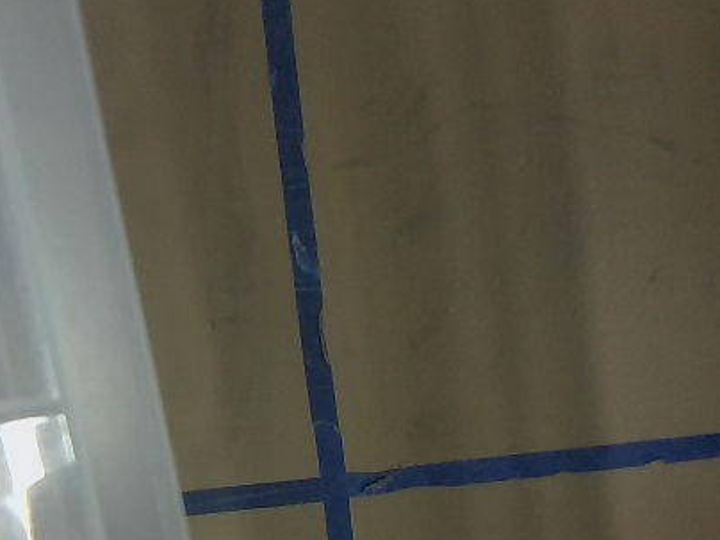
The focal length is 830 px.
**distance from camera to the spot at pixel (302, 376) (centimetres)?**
30.6

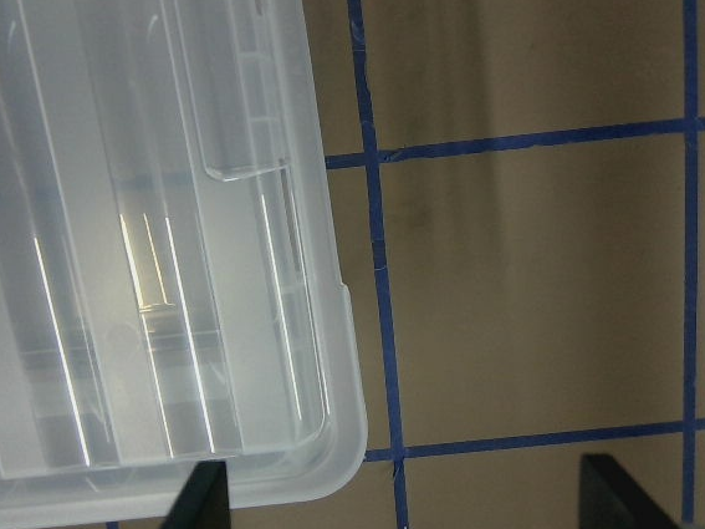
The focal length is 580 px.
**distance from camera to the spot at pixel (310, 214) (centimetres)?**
27.4

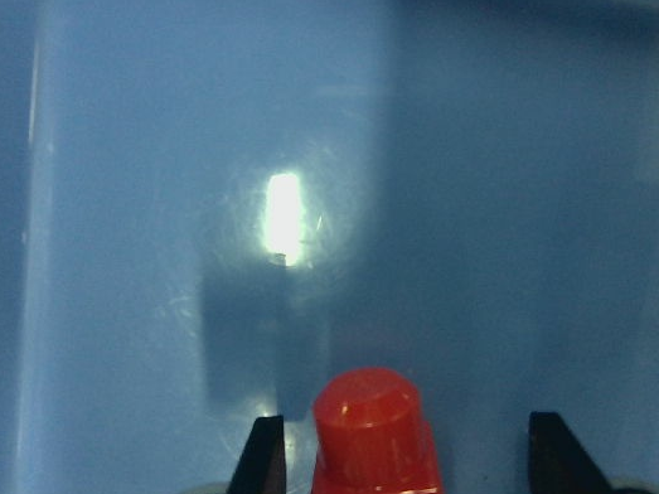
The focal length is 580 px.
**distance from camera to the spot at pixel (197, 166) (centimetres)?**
15.1

